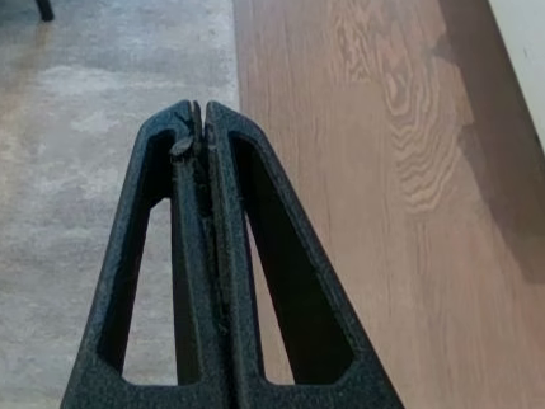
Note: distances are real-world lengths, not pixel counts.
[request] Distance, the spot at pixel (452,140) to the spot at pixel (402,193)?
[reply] 0.16 m
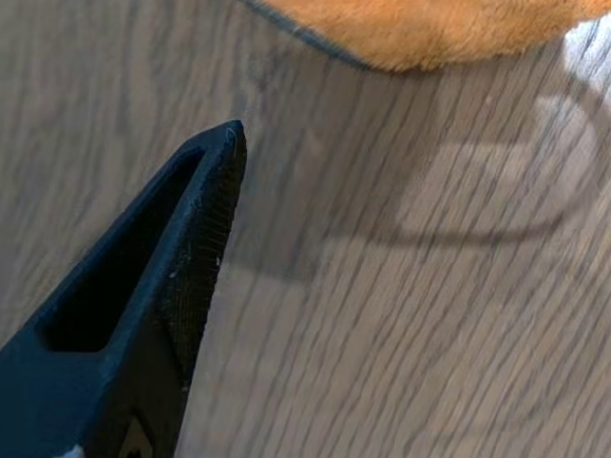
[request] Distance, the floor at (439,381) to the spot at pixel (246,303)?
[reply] 0.09 m
